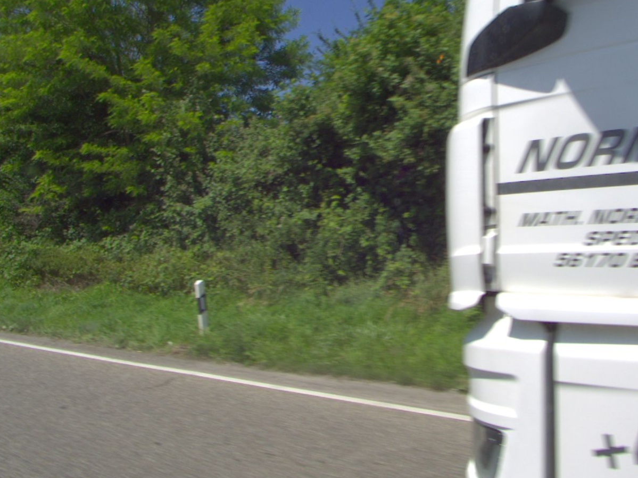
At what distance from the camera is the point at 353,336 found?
7.49 m

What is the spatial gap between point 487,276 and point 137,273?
8.19 metres

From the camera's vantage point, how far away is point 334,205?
1079 centimetres

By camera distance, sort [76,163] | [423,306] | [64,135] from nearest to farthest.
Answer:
[423,306] < [76,163] < [64,135]

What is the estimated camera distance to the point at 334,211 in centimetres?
1131

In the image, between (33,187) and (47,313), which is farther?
(33,187)

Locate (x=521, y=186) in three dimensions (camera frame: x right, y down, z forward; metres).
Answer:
(3.36, -0.84, 8.47)

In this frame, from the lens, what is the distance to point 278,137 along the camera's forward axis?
41.2ft

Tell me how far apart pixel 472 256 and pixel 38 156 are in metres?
14.8

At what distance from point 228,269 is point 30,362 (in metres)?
4.03

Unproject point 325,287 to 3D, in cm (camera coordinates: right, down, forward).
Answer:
(14, 90, 998)

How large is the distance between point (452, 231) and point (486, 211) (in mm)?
691

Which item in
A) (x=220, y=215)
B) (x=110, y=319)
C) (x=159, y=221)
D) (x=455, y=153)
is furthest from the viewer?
(x=159, y=221)

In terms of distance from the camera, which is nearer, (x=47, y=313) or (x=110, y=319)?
(x=110, y=319)

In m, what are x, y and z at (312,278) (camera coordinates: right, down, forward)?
(-0.12, 0.76, 10.52)

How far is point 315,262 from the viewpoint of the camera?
1034cm

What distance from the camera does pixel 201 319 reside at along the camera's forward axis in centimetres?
804

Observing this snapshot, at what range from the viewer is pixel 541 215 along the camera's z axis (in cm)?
869

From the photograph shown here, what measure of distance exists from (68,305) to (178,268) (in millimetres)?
2659

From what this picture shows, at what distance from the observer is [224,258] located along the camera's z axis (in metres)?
11.7

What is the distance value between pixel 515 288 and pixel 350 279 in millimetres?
3418

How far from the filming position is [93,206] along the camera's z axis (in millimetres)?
16475

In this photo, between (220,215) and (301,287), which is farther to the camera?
(220,215)
